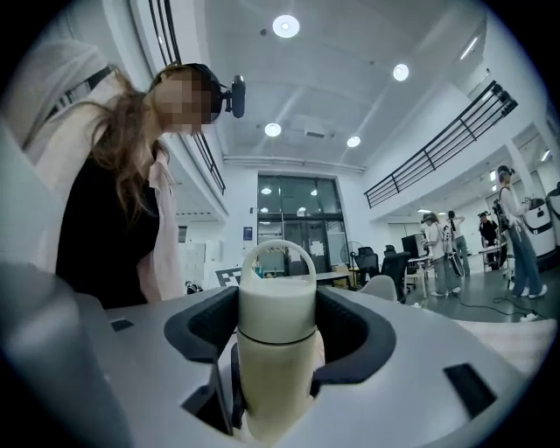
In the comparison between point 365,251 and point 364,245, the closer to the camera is point 365,251.
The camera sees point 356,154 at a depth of 5.04 metres.
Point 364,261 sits 2.26 metres from the camera.
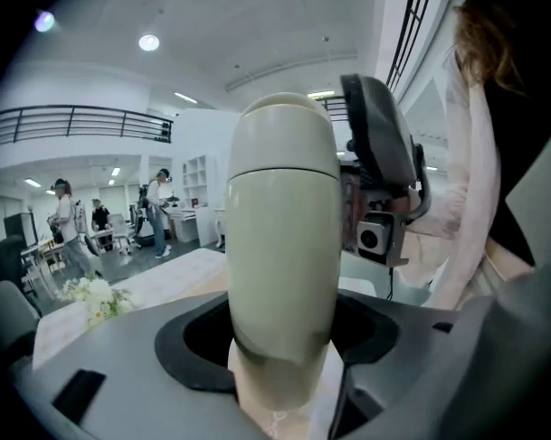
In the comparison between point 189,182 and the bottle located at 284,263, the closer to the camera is the bottle located at 284,263.
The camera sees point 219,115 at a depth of 2.51 metres.
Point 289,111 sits 0.11 metres from the camera.
